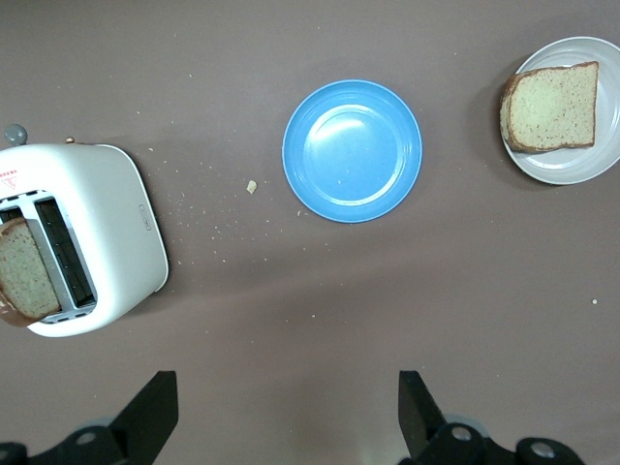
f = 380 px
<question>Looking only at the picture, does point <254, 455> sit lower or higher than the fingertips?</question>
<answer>Lower</answer>
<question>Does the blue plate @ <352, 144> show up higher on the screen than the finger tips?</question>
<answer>Yes</answer>
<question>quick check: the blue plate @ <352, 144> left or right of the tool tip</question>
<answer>Right</answer>
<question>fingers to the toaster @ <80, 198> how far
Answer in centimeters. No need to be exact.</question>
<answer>About 37 centimeters</answer>
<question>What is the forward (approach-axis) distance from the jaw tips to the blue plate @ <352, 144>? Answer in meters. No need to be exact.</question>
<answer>About 0.40 meters</answer>
